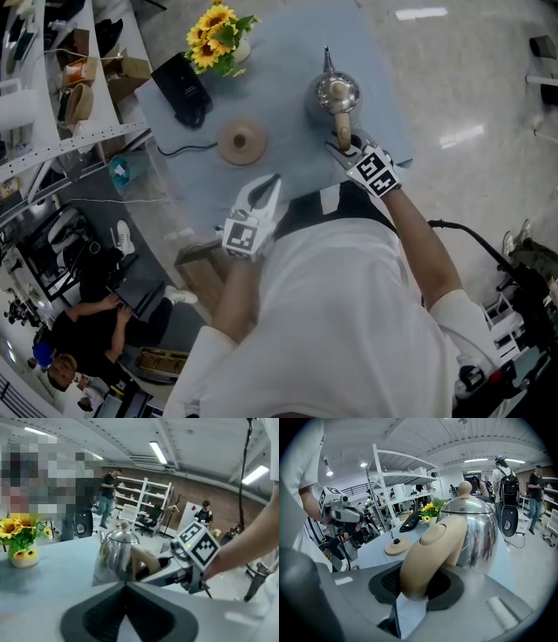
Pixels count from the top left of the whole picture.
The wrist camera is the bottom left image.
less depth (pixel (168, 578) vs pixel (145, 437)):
pixel (168, 578)
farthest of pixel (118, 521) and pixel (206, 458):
pixel (118, 521)
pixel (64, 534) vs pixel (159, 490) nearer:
pixel (64, 534)
